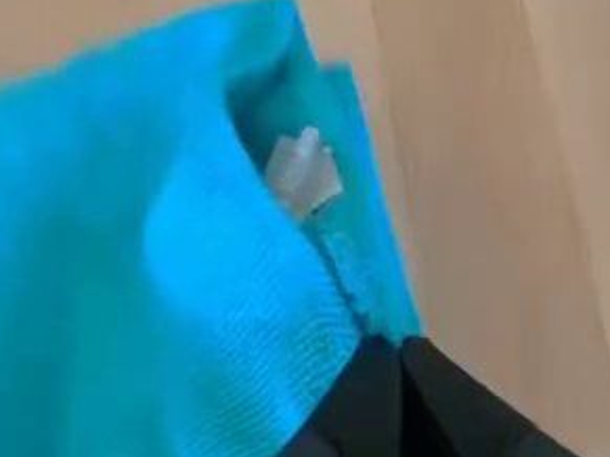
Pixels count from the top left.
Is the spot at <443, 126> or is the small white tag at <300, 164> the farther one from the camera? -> spot at <443, 126>
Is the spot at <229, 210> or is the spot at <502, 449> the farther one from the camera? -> spot at <229, 210>
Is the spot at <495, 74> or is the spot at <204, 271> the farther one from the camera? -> spot at <495, 74>
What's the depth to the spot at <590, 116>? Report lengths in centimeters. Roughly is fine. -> 21
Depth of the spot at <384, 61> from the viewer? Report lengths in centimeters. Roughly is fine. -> 21
